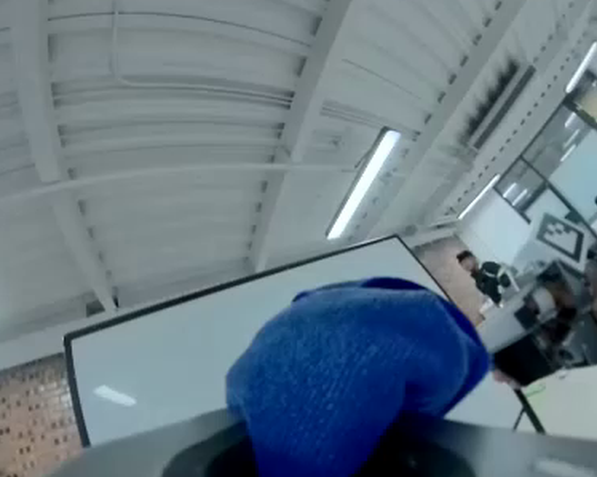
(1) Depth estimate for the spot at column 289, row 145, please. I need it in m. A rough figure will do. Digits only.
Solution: 1.7
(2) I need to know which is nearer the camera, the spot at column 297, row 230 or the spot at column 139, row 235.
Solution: spot at column 139, row 235
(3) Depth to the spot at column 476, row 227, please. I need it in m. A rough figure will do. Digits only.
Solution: 4.8
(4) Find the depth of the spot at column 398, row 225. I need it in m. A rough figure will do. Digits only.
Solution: 4.0
